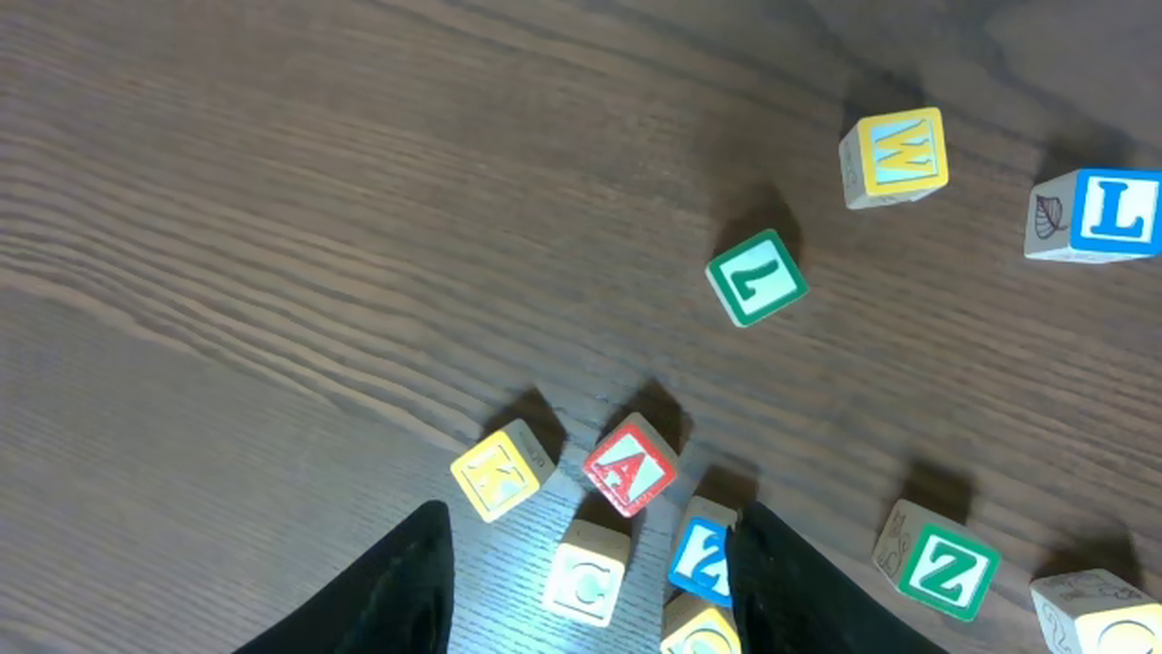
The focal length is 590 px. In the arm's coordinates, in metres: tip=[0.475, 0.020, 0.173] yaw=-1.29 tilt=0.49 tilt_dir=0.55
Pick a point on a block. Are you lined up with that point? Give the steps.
Block: at (937, 564)
Spot straight below the gripper: (636, 412)
Gap right in the picture: about 0.116 m
Gap up in the picture: about -0.052 m
Picture right, in the arm's axes = (cos(yaw), sin(yaw)) = (cos(-1.29), sin(-1.29)) = (0.277, -0.961)
Picture up, in the arm's axes = (-sin(yaw), cos(yaw)) = (0.961, 0.277)
Move = gap right * picture right + gap up * picture up = 0.116 * (0.277, -0.961) + (-0.052) * (0.961, 0.277) = (-0.018, -0.126) m
Goal = tip + move = (0.475, 0.020) + (-0.018, -0.126) = (0.457, -0.106) m
Distance to move = sqrt((-0.018)^2 + (-0.126)^2) = 0.127 m
Lined up (within 0.02 m)? 0.127 >= 0.02, so no
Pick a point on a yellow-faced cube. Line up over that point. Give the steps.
Yellow-faced cube: at (502, 471)
Spot straight below the gripper: (636, 412)
Gap right in the picture: about -0.056 m
Gap up in the picture: about -0.024 m
Picture right, in the arm's axes = (cos(yaw), sin(yaw)) = (cos(-1.29), sin(-1.29)) = (0.277, -0.961)
Picture up, in the arm's axes = (-sin(yaw), cos(yaw)) = (0.961, 0.277)
Move = gap right * picture right + gap up * picture up = -0.056 * (0.277, -0.961) + (-0.024) * (0.961, 0.277) = (-0.039, 0.047) m
Goal = tip + move = (0.475, 0.020) + (-0.039, 0.047) = (0.436, 0.067) m
Distance to move = sqrt((-0.039)^2 + 0.047^2) = 0.061 m
Lined up before the move (within 0.02 m)? 0.061 >= 0.02, so no
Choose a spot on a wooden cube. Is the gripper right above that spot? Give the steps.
Wooden cube: at (590, 560)
Spot straight below the gripper: (636, 412)
Gap right in the picture: about -0.017 m
Gap up in the picture: about -0.060 m
Picture right, in the arm's axes = (cos(yaw), sin(yaw)) = (cos(-1.29), sin(-1.29)) = (0.277, -0.961)
Picture up, in the arm's axes = (-sin(yaw), cos(yaw)) = (0.961, 0.277)
Move = gap right * picture right + gap up * picture up = -0.017 * (0.277, -0.961) + (-0.060) * (0.961, 0.277) = (-0.062, 0.000) m
Goal = tip + move = (0.475, 0.020) + (-0.062, 0.000) = (0.413, 0.020) m
Distance to move = sqrt((-0.062)^2 + 0.000^2) = 0.062 m
Lined up (within 0.02 m)? 0.062 >= 0.02, so no
